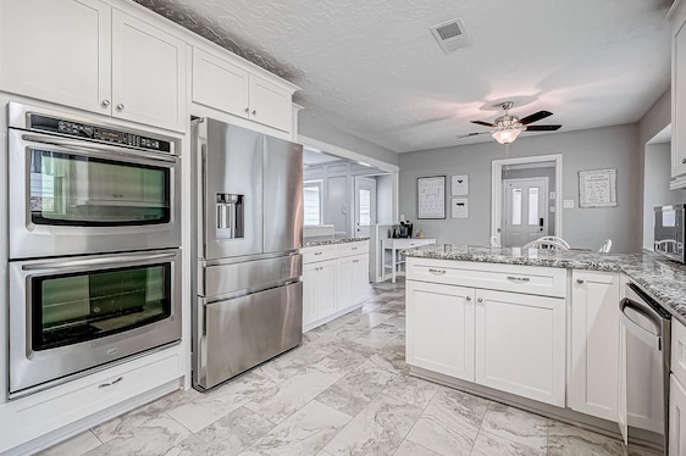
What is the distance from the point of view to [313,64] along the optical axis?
102 inches

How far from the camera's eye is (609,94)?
3277 mm

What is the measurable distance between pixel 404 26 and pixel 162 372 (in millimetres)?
2700

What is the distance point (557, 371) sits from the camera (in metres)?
1.84

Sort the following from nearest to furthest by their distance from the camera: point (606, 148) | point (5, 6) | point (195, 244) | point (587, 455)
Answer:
1. point (5, 6)
2. point (587, 455)
3. point (195, 244)
4. point (606, 148)

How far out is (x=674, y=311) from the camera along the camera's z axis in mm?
986

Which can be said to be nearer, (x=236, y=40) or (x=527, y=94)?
(x=236, y=40)

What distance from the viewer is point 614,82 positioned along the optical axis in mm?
2967

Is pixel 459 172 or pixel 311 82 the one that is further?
pixel 459 172

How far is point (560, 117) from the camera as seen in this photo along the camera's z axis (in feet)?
13.4

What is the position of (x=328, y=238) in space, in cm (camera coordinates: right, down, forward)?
(-19, 13, 410)

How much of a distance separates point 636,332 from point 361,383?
1581mm

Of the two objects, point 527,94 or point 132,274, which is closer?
point 132,274

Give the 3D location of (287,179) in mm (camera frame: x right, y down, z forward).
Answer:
(-469, -409, 2646)

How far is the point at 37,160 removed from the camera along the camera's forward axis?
1447 millimetres

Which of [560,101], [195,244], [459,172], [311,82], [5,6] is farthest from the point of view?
[459,172]

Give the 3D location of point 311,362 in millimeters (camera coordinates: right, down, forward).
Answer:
(-253, 1079, 2588)

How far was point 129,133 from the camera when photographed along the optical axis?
1.76 m

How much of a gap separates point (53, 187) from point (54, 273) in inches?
16.4

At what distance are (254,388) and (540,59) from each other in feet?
10.8

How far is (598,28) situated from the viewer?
2.10 m

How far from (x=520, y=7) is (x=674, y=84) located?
0.95 metres

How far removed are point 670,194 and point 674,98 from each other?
299 centimetres
